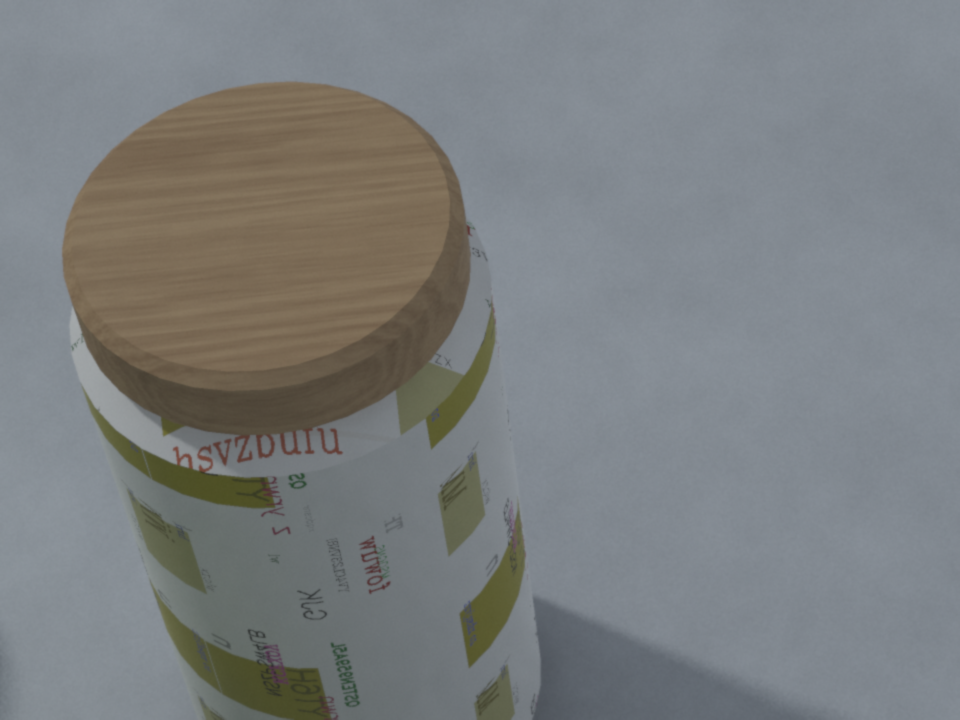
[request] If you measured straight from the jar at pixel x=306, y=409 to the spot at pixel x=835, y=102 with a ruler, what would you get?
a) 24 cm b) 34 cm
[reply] a
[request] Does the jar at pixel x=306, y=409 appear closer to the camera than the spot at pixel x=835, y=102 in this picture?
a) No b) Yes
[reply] b
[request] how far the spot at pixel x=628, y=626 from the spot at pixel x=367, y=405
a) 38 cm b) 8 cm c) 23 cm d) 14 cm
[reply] d
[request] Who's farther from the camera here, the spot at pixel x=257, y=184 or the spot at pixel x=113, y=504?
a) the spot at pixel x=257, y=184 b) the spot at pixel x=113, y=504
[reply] b
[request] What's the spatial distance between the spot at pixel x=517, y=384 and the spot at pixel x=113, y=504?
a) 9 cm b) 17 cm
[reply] a
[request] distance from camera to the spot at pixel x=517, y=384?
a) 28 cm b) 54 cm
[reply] b
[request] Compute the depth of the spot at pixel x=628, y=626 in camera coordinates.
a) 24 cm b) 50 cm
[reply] b
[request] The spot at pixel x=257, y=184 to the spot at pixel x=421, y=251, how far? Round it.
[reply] 3 cm.
